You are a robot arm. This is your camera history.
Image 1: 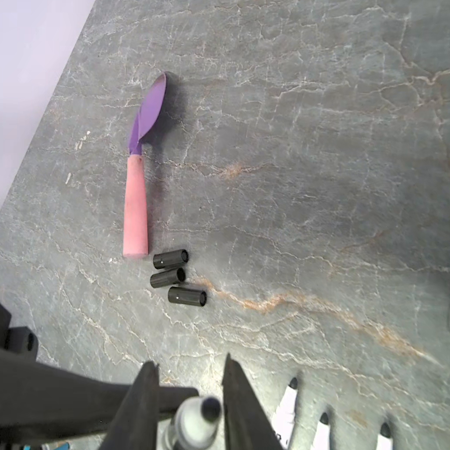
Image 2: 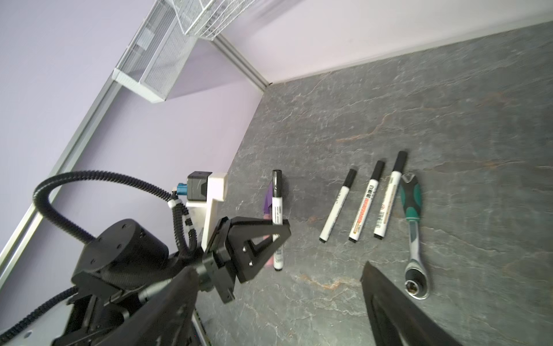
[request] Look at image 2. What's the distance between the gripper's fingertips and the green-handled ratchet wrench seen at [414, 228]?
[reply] Approx. 25.6 centimetres.
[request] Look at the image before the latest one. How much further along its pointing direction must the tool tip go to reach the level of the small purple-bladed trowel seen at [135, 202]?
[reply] Approx. 21.0 centimetres.
